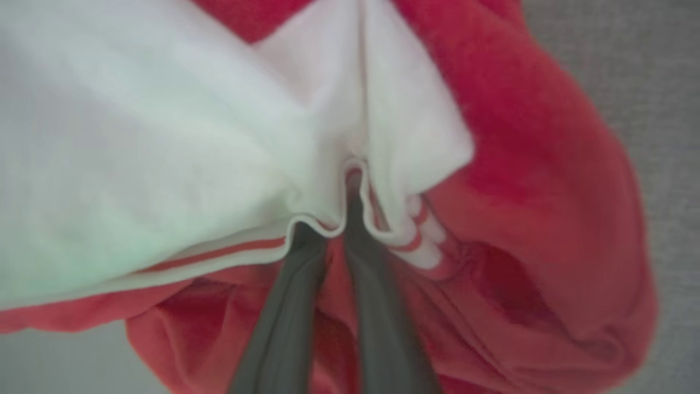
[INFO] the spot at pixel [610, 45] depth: 6.0 cm.
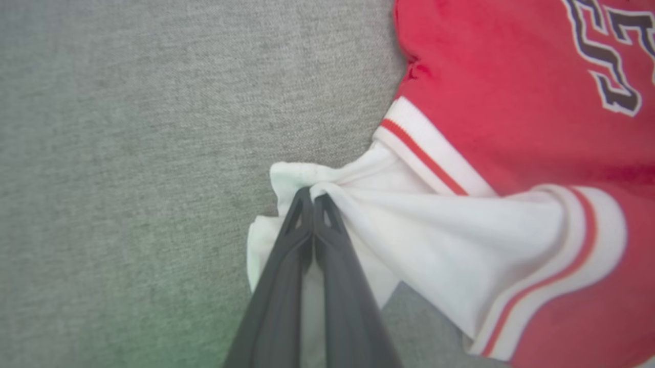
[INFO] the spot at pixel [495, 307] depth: 9.0 cm.
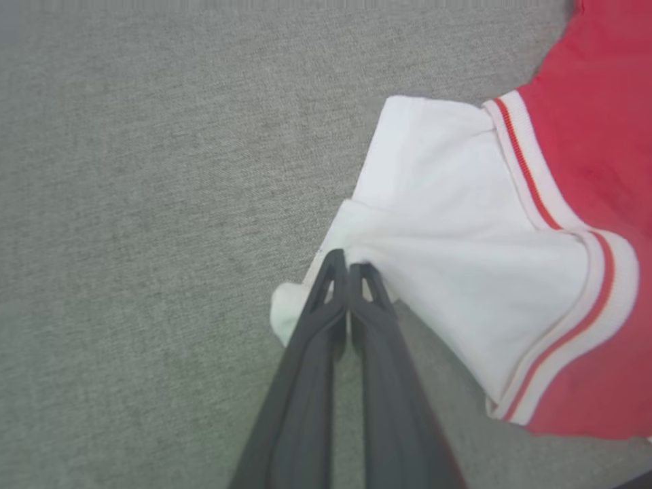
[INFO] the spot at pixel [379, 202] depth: 13.3 cm.
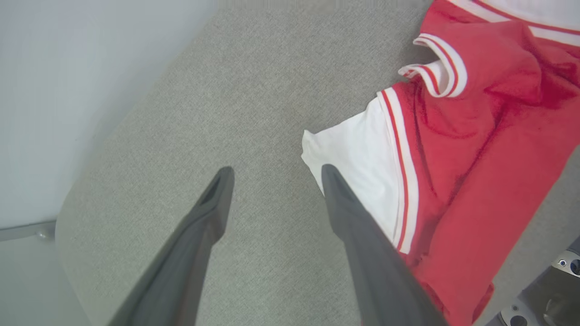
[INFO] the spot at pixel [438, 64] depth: 18.0 cm.
